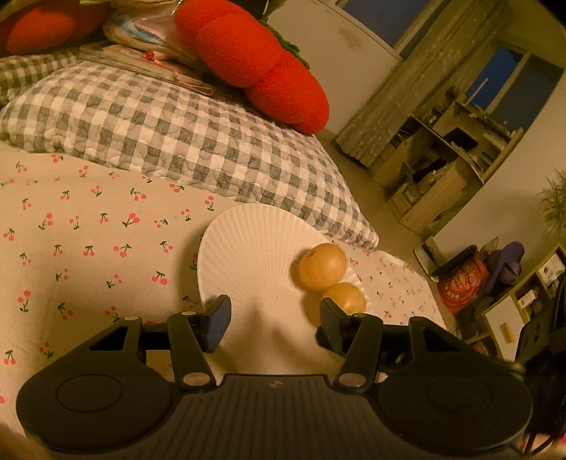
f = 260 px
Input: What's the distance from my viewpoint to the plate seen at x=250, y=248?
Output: It's roughly 24.6 cm from the lens.
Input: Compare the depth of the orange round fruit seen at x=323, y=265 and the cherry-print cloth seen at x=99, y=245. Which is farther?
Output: That's the orange round fruit.
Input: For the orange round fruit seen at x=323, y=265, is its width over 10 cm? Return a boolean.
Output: false
